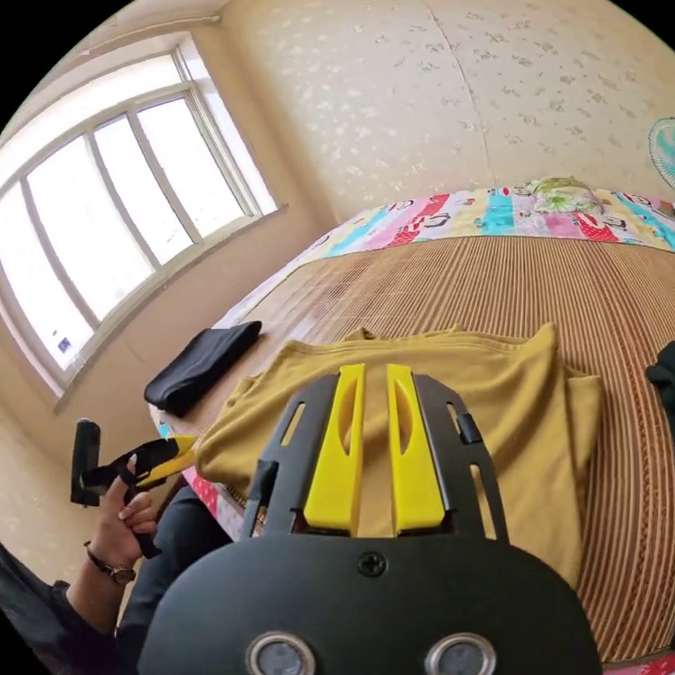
**Question:** Give me the range from the camera to the surface at (344,492). I need it in meters. Reply in plain English.
**Answer:** It's 0.06 m away.

**Question:** Depth reading at the surface at (259,246) in meters? Reply in plain English.
**Answer:** 1.60 m from the camera.

**Question:** How much more distant than the surface at (428,314) is the surface at (158,319) in meters? Reply in plain English.
**Answer:** 0.75 m farther.

**Question:** More than 3 m between the camera and the surface at (158,312)?
**Answer:** no

**Question:** Tell me how far into the scene the surface at (342,261) sits, measured from the camera. I need it in meters. Reply in plain English.
**Answer:** Looks like 0.91 m.

